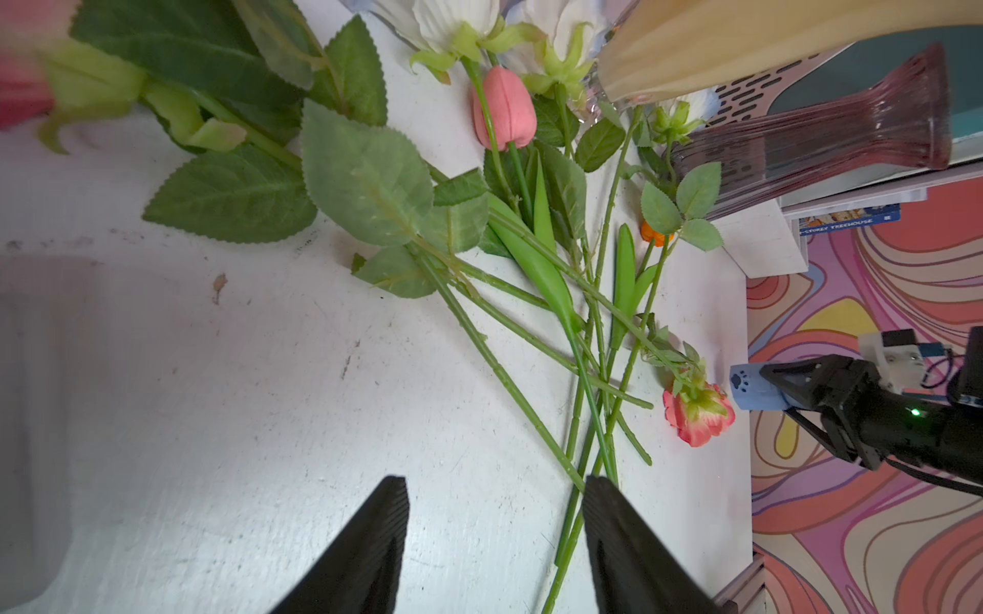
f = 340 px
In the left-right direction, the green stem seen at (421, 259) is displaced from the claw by three centimetres to the left.
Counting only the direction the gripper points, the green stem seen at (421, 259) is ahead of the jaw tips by eight centimetres.
